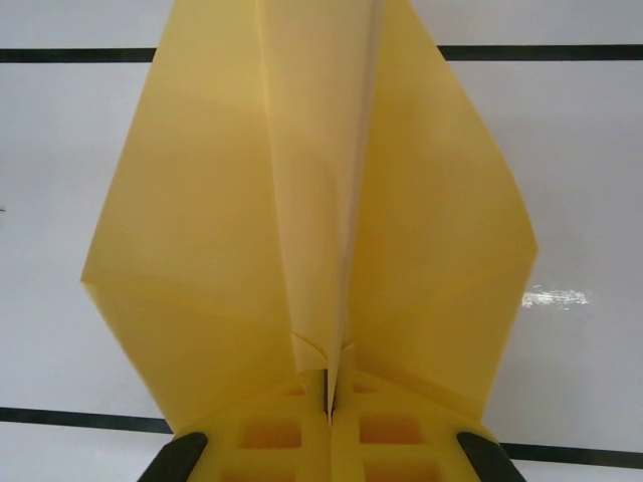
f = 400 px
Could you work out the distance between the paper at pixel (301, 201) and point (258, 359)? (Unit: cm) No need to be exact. Roughly 4 cm.
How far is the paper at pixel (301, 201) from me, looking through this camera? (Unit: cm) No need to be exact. Roughly 10 cm.
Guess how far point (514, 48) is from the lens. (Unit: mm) Roughly 99 mm.
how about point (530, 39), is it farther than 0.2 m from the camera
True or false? False.
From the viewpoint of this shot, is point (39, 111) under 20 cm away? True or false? True.
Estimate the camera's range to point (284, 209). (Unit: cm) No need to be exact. Roughly 10 cm.
